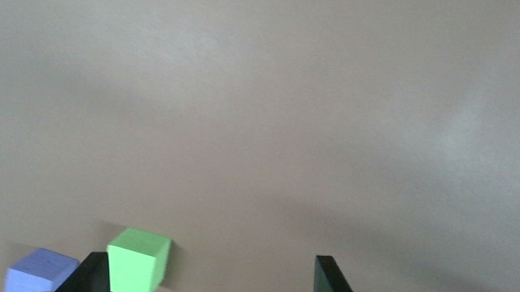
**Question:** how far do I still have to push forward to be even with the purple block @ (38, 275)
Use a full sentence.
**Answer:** The purple block @ (38, 275) lies ahead of the gripper tips, along the gripper axis, by 27.1 cm.

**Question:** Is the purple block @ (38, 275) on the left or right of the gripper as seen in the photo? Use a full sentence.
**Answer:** The purple block @ (38, 275) lies to the gripper's left.

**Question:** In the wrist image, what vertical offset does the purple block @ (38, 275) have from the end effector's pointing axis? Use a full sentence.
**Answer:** The up/down offset of the purple block @ (38, 275) from the tool axis, in the tool frame, is 13.5 cm down.

